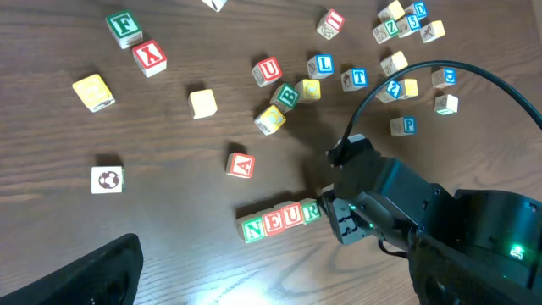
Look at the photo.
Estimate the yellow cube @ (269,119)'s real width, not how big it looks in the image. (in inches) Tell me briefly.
Edge to edge, the yellow cube @ (269,119) spans 1.5 inches.

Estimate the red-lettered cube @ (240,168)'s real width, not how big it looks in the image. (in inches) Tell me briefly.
Edge to edge, the red-lettered cube @ (240,168) spans 1.4 inches.

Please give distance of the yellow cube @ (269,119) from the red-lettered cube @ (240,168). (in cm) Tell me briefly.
The distance separating the yellow cube @ (269,119) and the red-lettered cube @ (240,168) is roughly 8.1 centimeters.

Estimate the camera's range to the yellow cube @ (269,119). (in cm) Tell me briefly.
From the lens, the yellow cube @ (269,119) is about 39.4 centimeters away.

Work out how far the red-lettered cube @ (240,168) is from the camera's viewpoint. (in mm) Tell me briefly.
The depth of the red-lettered cube @ (240,168) is 374 millimeters.

